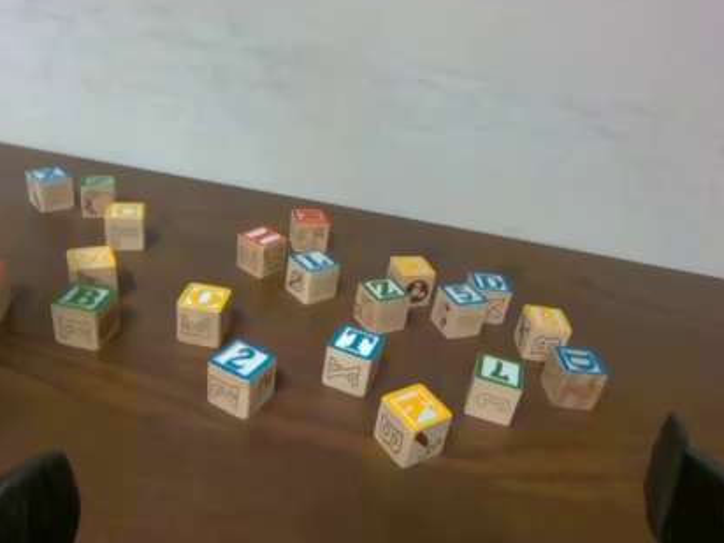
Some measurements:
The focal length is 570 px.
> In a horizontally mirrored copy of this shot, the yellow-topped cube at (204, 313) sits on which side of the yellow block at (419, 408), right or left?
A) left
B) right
B
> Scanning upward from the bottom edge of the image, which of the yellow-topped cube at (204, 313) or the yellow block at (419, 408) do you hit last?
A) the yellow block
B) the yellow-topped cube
B
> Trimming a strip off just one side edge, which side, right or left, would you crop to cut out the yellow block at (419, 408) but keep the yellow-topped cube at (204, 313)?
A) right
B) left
A
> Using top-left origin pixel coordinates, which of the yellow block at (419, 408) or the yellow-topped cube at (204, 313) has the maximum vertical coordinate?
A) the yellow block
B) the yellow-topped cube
A
